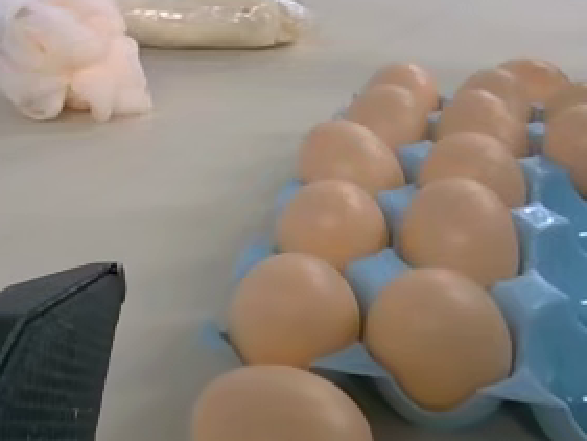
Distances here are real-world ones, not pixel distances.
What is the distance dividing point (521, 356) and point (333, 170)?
4.30 inches

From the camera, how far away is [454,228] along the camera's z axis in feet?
0.832

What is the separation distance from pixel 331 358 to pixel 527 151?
17.1cm

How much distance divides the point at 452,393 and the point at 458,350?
1.2 centimetres

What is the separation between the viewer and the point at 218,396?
0.201m

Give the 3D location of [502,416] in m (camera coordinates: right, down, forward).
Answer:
(0.062, 0.058, 0.239)

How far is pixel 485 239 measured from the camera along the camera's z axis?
9.95 inches

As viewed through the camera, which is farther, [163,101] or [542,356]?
[163,101]

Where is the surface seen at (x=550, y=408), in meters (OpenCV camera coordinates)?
(0.066, 0.049, 0.207)

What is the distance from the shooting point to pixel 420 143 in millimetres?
339

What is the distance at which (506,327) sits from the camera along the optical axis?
0.220m

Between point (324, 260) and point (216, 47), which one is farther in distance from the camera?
point (216, 47)

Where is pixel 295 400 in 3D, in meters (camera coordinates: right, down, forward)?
(0.001, 0.044, 0.198)

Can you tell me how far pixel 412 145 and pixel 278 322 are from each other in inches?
5.42

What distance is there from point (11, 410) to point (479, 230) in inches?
7.89

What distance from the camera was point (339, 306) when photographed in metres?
0.227

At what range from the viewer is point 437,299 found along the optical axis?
0.214 meters

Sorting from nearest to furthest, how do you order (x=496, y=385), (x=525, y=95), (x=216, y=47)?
1. (x=496, y=385)
2. (x=525, y=95)
3. (x=216, y=47)

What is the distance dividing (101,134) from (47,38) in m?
0.055

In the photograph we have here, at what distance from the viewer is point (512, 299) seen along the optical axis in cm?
23.2

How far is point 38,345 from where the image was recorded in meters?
0.077

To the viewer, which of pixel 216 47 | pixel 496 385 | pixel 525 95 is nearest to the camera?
pixel 496 385
